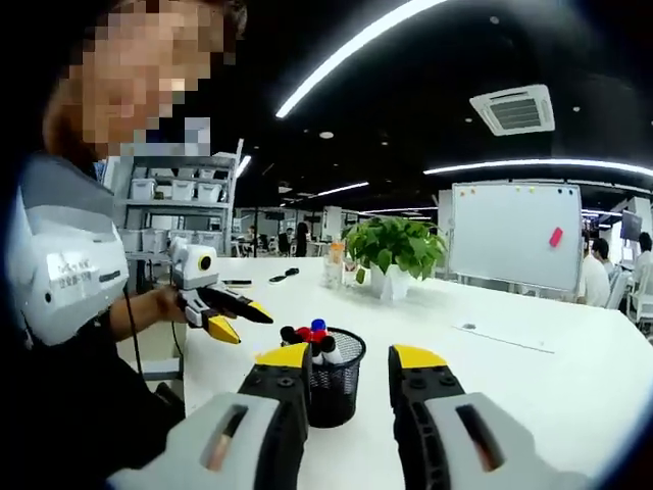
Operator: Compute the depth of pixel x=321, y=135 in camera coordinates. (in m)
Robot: 3.26 m
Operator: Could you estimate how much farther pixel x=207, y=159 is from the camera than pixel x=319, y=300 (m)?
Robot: 1.28 m
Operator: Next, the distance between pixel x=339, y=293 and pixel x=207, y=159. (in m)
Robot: 2.29 m
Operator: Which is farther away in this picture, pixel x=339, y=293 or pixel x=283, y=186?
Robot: pixel x=283, y=186
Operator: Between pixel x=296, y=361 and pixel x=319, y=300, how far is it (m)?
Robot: 0.63 m
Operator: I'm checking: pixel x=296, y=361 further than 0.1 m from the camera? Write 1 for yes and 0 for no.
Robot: 0
